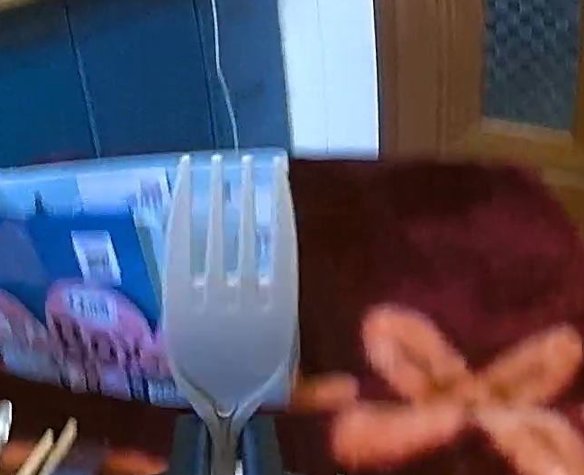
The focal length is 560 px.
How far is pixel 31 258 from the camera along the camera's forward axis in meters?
0.25

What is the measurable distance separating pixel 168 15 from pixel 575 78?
99.5 cm

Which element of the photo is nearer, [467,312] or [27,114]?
[467,312]

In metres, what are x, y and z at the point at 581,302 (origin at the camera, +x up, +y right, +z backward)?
(-0.038, 0.193, -0.329)

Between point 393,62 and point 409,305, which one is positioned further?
point 393,62

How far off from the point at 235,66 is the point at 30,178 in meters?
1.16

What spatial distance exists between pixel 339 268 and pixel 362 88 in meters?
1.27

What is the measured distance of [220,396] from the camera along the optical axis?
0.332 feet

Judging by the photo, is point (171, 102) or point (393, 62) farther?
point (393, 62)

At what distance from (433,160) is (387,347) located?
0.27 metres

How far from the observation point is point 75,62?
92.6 centimetres

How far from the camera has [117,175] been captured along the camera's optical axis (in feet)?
0.97

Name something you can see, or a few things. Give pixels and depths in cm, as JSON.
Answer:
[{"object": "pale plastic fork", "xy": [230, 289], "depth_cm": 10.2}]

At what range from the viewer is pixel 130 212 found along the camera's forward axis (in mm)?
228

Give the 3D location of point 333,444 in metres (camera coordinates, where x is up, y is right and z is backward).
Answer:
(-0.099, 0.021, -0.253)

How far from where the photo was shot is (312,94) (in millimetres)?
1637

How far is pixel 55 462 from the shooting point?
0.785 ft

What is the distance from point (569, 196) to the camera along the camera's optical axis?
1.38 metres
